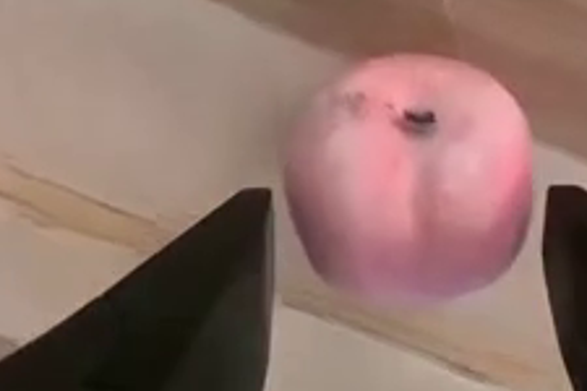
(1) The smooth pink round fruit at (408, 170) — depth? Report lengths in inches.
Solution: 3.7 in
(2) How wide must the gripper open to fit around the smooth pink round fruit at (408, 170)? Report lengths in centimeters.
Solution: 2.8 cm
